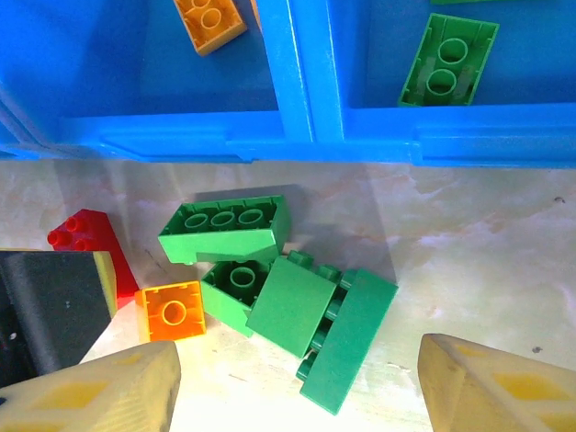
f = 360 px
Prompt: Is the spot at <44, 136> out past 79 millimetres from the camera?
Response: yes

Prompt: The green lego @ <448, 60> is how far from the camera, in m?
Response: approx. 0.173 metres

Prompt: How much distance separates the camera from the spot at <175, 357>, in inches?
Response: approx. 3.7 inches

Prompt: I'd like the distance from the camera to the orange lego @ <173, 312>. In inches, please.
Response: approx. 7.9 inches

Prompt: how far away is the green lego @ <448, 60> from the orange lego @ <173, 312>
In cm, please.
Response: approx. 19.6 centimetres

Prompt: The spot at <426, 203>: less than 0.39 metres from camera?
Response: yes

